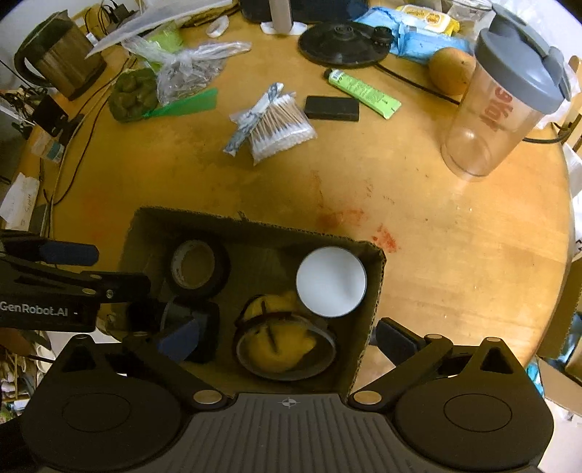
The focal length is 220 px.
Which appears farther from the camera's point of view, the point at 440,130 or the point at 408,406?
the point at 440,130

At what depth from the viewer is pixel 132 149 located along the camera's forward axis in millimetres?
247

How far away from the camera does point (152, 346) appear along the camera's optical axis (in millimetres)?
74

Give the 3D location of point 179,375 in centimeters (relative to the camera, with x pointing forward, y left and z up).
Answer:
(6.0, 3.6, -4.1)

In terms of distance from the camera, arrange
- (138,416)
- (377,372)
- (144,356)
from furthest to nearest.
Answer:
(377,372) → (144,356) → (138,416)

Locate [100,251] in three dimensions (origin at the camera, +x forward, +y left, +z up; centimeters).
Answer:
(21.0, 23.8, 0.2)

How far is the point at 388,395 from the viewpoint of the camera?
0.172ft

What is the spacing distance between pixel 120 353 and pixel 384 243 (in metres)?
0.218

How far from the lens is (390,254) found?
0.203 m

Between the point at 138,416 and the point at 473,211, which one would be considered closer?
the point at 138,416

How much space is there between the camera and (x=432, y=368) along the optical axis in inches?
2.47

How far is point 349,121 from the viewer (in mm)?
206

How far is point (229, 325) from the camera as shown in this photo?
0.196 meters

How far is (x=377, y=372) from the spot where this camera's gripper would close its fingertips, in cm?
12.4

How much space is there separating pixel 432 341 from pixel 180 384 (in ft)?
0.328

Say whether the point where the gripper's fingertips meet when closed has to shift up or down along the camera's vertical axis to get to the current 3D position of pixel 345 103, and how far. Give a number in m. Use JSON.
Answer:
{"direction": "up", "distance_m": 0.200}

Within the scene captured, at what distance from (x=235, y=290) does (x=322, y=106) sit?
21.0 cm

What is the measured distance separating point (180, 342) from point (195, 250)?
128 mm

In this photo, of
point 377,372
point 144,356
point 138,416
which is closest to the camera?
point 138,416

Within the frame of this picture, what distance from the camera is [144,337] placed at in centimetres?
7.8

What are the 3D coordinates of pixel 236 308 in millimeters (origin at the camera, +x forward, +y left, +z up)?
(198, 48, -51)

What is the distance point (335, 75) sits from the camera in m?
0.203

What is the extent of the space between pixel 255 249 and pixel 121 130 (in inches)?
13.22

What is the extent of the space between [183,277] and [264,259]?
0.274ft

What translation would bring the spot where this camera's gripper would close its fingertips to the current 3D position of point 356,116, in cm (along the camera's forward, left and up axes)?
(7.1, -7.0, 18.1)

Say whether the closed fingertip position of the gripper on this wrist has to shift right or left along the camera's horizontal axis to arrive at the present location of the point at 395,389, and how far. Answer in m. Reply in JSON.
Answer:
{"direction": "right", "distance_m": 0.032}
